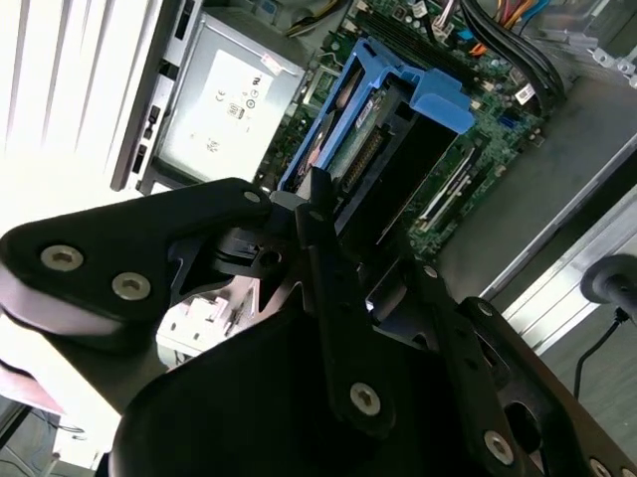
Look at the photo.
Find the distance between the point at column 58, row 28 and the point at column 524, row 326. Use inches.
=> The distance is about 28.2in.
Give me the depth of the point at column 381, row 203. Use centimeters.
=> 13.5cm from the camera.
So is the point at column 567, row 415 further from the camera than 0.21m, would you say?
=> no
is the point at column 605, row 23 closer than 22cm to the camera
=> no
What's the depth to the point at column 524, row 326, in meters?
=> The camera is 0.596m from the point at column 524, row 326.
